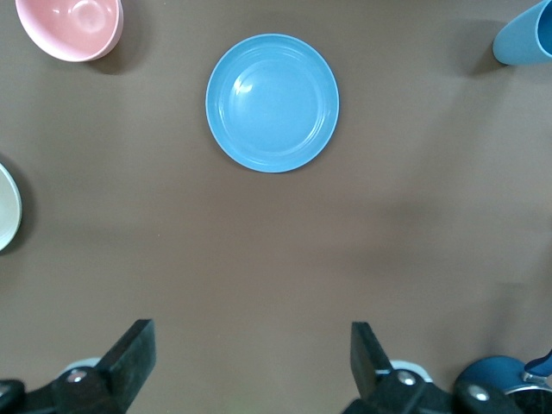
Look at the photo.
What's the left-right and up-down distance between where the gripper is pointing and the blue plate at (272,103)?
[A] 0.2 inches to the right and 7.1 inches down [B] 0.2 inches to the right and 7.1 inches up
[B] 0.2 inches to the right and 7.1 inches up
How much farther forward along the gripper's axis is the blue plate at (272,103) than the fingertips?
[A] 14.8 inches [B] 7.4 inches
[A] 14.8 inches
